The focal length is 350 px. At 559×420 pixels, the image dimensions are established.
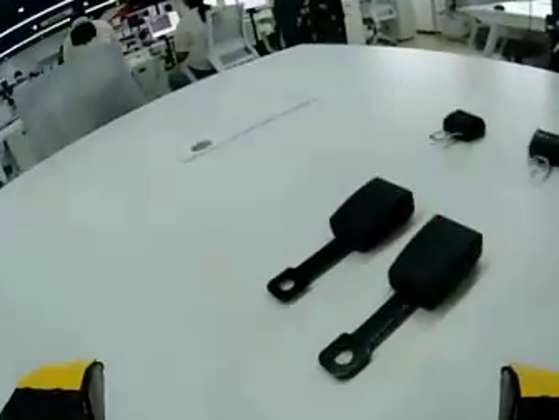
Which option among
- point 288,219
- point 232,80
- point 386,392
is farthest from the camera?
point 232,80

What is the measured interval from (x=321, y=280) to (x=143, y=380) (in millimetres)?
173

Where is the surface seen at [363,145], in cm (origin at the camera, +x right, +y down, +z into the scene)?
(11.4, -8.6, 46.3)

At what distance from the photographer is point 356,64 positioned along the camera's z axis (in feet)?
2.650

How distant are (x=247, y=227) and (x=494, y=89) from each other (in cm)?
50.9

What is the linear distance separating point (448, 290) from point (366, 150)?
25.3 cm

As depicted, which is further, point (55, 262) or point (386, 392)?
point (55, 262)

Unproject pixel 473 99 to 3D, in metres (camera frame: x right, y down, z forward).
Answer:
(0.328, -0.186, 0.513)

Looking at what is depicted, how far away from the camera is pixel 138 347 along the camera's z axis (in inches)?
10.98

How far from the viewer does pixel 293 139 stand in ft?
1.739

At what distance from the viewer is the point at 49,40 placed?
170.82 inches

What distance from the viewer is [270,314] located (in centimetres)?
28.0

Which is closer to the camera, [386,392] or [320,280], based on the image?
[386,392]

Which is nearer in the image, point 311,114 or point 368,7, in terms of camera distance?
point 311,114

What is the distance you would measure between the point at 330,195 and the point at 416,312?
0.587 feet

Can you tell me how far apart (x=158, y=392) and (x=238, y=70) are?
0.990 metres

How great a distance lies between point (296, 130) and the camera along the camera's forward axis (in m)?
0.554

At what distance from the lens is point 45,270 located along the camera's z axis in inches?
16.23

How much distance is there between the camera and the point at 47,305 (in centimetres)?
35.0

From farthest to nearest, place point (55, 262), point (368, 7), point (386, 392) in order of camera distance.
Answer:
point (368, 7) > point (55, 262) > point (386, 392)

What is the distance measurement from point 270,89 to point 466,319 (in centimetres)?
67.8

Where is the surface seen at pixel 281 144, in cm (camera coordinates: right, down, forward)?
(0.4, -9.9, 52.7)

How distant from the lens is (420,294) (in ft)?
0.771
